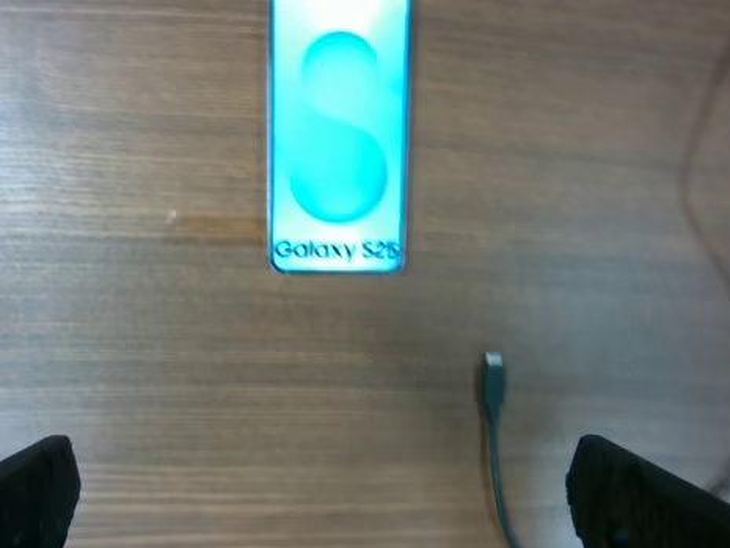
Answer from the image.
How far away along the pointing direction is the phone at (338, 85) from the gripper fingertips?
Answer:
20.2 cm
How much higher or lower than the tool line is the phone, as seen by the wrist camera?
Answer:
5.0 cm up
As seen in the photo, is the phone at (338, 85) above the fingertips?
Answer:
yes
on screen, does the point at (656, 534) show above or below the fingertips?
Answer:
below
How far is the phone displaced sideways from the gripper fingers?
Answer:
0.6 cm to the right
